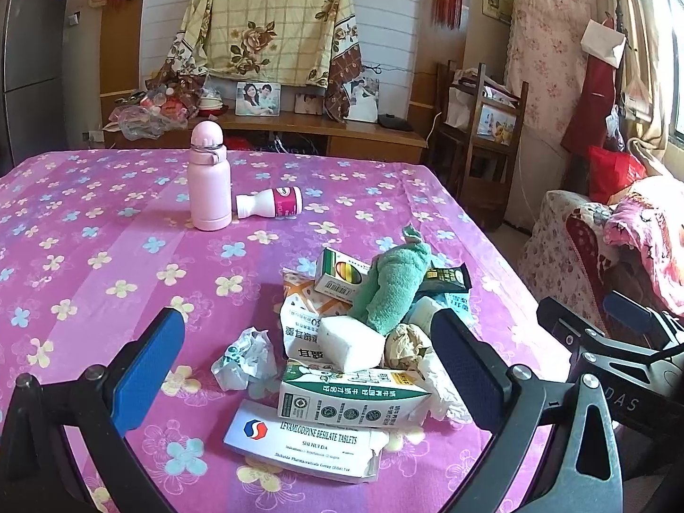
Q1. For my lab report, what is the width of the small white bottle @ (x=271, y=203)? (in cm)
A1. 4.9 cm

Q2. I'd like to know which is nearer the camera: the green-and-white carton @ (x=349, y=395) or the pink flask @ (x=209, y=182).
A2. the green-and-white carton

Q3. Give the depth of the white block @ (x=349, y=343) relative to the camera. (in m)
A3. 0.223 m

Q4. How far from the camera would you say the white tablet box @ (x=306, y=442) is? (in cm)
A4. 17.6 cm

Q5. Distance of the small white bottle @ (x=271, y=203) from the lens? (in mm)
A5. 479 mm

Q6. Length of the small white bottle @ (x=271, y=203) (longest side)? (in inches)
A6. 4.6 in

